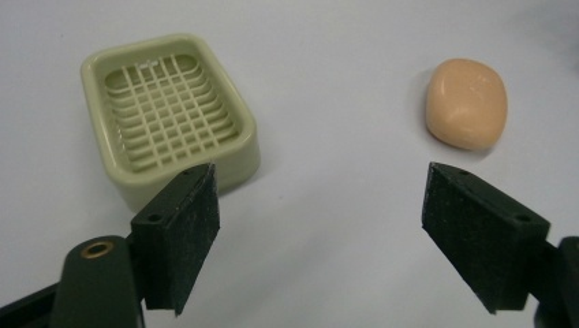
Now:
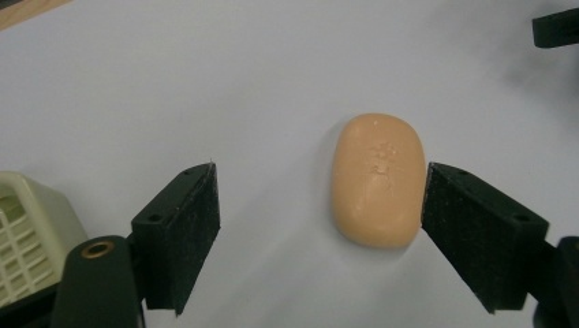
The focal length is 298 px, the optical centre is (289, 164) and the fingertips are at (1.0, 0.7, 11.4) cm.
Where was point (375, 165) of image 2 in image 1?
[467, 85]
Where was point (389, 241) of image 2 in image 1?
[475, 140]
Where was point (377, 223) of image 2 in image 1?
[467, 126]
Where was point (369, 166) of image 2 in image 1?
[463, 85]
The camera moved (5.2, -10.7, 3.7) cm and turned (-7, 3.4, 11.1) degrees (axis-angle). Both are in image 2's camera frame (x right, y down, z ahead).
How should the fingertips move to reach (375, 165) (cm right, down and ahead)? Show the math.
Same point in image 1: (467, 85)
Lens distortion: small
With the camera's turn undone = (467, 85) rotated by (7, -3.4, -11.1) degrees = (430, 16)
Disparity in y = 16 − 165 = -149 px
Pixels from centre = 16 − 164 = -148 px
Depth = (focal length × move down − pixels from centre × move ahead) ÷ disparity = (298 × (-10.7) − (-148) × 3.7) ÷ (-149) = (-3188.6 − (-547.6)) ÷ (-149) = -2641 ÷ (-149) = 17.7 cm
Right of the camera = (x − centre x) × depth ÷ focal length = (375 − 289) × 17.7 ÷ 298 = 5.1 cm
Down from the camera = (y − centre y) × depth ÷ focal length = (165 − 164) × 17.7 ÷ 298 = 0.1 cm
From the fingertips = (right, down, depth) − fingertips = (5.1, 0.1, 17.7) − (1.0, 0.7, 11.4) = (4.1, -0.6, 6.3) cm
Is that point where the fingertips would close? no
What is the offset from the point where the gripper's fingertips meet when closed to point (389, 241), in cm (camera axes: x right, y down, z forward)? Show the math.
Same point in image 1: (475, 140)
Lens distortion: small
With the camera's turn undone = (475, 140) rotated by (7, -3.4, -11.1) degrees = (444, 71)
Disparity in y = 71 − 241 = -170 px
Pixels from centre = 71 − 164 = -93 px
Depth = (focal length × move down − pixels from centre × move ahead) ÷ disparity = (298 × (-10.7) − (-93) × 3.7) ÷ (-170) = (-3188.6 − (-344.1)) ÷ (-170) = -2844.5 ÷ (-170) = 16.7 cm
Right of the camera = (x − centre x) × depth ÷ focal length = (389 − 289) × 16.7 ÷ 298 = 5.6 cm
Down from the camera = (y − centre y) × depth ÷ focal length = (241 − 164) × 16.7 ÷ 298 = 4.3 cm
From the fingertips = (right, down, depth) − fingertips = (5.6, 4.3, 16.7) − (1.0, 0.7, 11.4) = (4.6, 3.6, 5.3) cm
Is that point where the fingertips would close? no
